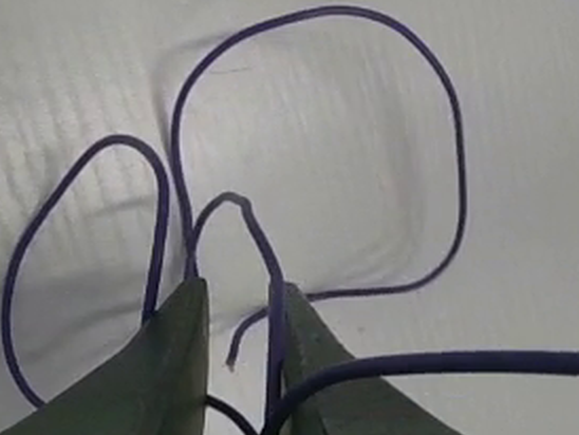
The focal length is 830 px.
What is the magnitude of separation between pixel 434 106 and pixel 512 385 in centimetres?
8.0

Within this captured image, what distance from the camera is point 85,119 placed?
0.174 meters

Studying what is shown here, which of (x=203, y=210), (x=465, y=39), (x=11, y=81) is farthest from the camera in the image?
(x=465, y=39)

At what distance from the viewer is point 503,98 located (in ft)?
0.751

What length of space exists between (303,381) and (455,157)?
13.6 cm

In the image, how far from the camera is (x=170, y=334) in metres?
0.114

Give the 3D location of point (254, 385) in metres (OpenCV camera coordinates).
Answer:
(-0.008, 0.039, 0.194)

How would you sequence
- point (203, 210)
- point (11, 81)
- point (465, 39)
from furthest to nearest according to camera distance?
point (465, 39), point (203, 210), point (11, 81)

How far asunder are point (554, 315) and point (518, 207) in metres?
0.034

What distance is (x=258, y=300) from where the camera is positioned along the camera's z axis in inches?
7.64

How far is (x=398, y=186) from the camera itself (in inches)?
8.37

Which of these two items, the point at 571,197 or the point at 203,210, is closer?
the point at 203,210

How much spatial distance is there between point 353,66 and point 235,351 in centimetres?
7.5

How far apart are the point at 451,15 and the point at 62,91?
0.347 ft

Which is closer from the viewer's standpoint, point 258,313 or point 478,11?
point 258,313

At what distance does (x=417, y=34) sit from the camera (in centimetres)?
21.5

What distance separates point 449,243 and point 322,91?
2.13 inches

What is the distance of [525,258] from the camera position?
0.767ft

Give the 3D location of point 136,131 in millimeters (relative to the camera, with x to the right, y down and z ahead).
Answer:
(-33, -19, 179)

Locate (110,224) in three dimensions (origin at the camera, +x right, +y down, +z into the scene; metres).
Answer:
(-0.038, 0.002, 0.177)

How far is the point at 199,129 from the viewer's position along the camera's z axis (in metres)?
0.186

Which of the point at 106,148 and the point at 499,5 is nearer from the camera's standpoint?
the point at 106,148

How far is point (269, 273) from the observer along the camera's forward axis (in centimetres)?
19.5
